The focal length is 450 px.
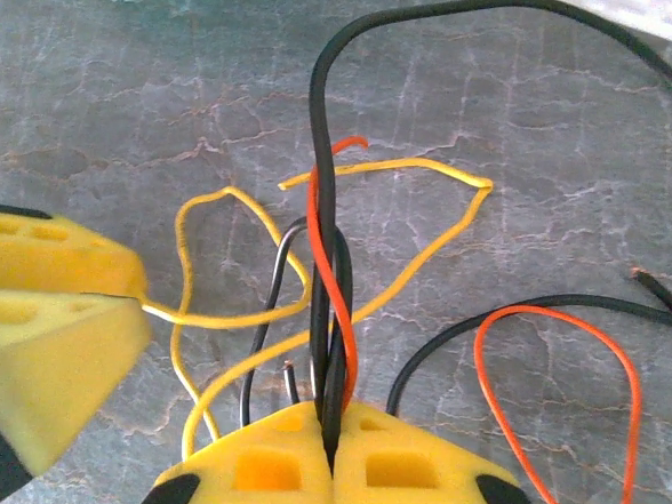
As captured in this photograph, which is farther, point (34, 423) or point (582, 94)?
point (582, 94)

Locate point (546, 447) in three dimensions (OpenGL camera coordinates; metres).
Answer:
(0.063, -0.058, -0.132)

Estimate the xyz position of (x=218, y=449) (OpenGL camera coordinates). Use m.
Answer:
(-0.019, -0.031, -0.070)

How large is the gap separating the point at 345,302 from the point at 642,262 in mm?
100

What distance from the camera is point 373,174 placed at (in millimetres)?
161

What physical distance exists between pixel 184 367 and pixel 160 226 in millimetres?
61

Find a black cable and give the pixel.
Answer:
(318, 112)

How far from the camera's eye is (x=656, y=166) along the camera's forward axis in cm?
12.9

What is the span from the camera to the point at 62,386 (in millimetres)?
98

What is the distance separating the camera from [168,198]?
194 millimetres

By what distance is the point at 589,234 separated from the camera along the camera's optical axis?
0.134 m

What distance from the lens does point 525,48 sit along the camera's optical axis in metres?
0.146

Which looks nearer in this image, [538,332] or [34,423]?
[34,423]

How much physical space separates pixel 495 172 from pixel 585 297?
0.047 metres

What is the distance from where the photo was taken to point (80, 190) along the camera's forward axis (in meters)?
0.214

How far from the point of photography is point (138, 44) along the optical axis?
0.211 m

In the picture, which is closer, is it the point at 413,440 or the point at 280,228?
the point at 413,440

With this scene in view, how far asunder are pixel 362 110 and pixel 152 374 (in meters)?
0.138
